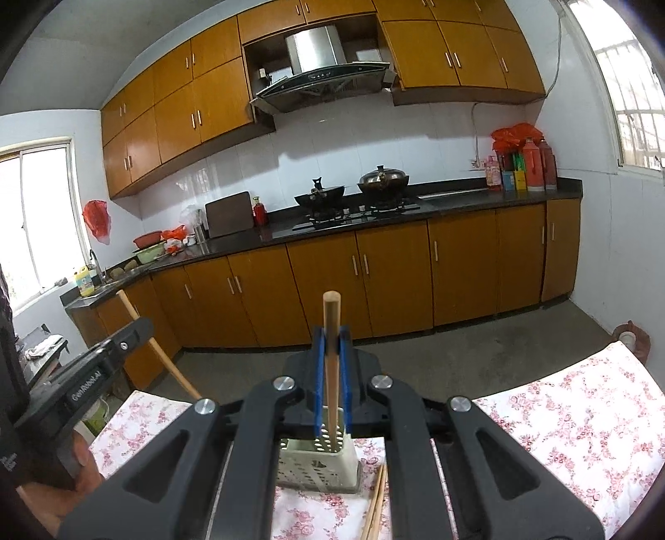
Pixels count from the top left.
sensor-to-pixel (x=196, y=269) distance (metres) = 1.5
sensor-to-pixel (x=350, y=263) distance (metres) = 1.4
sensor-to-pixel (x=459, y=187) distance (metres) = 1.6
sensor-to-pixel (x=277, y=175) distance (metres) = 1.8
